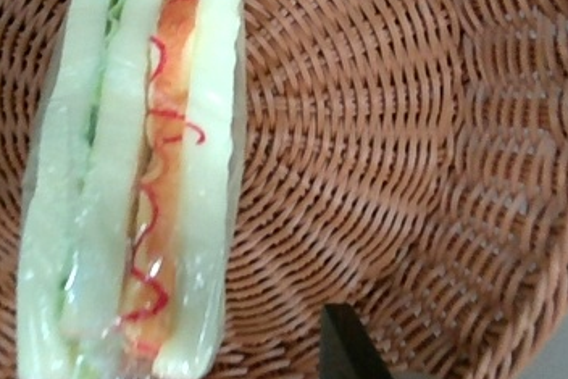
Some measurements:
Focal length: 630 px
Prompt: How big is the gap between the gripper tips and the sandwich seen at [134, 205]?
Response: It's 1.4 inches.

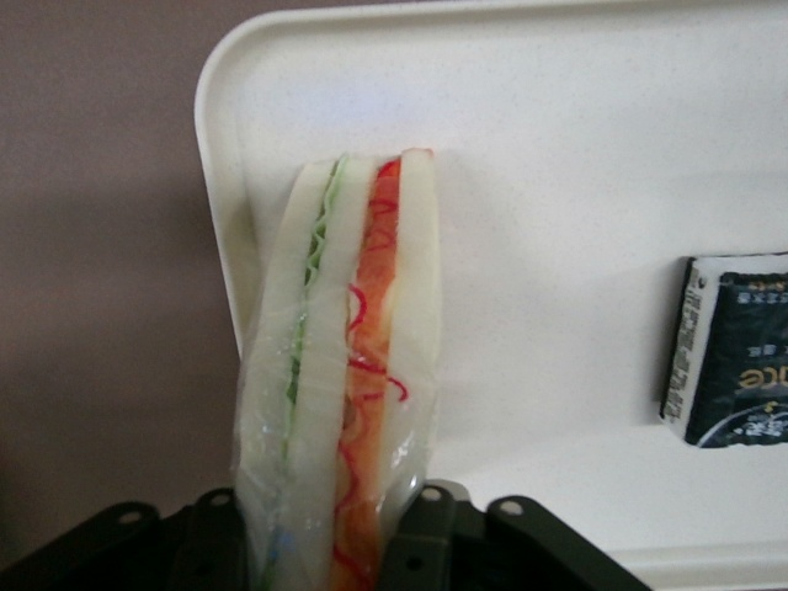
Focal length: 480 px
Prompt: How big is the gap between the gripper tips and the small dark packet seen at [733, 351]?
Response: It's 5.7 inches.

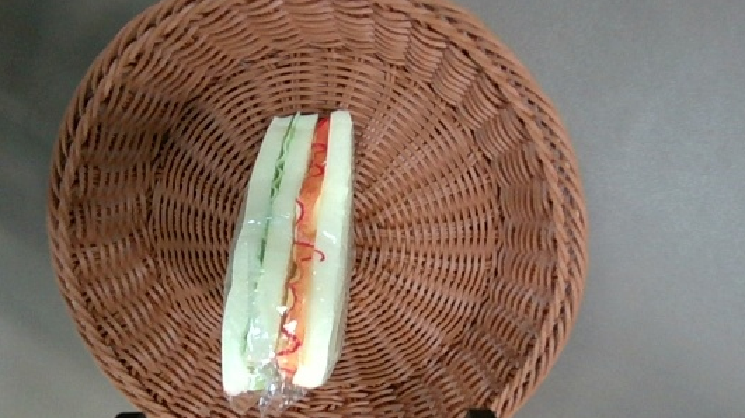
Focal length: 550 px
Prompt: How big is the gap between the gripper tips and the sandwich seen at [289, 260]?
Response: It's 3.9 inches.

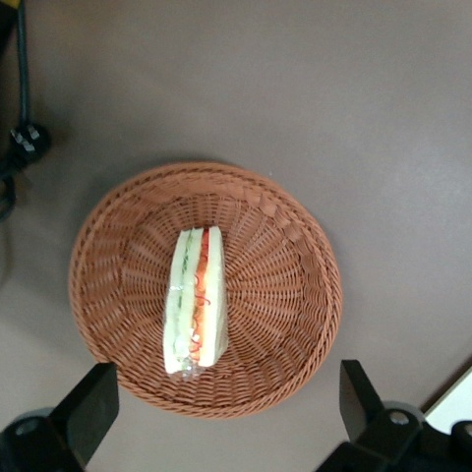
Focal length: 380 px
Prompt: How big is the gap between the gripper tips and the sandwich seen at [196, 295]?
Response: It's 8.5 inches.

